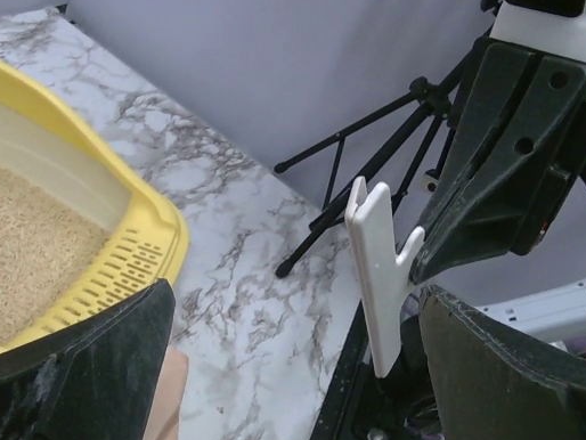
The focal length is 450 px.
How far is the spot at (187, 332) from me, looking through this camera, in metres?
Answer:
0.521
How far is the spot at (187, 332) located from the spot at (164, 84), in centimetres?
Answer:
50.4
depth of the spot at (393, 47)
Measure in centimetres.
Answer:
67.4
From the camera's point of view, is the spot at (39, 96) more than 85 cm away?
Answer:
Nope
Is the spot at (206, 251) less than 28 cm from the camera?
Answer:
Nope
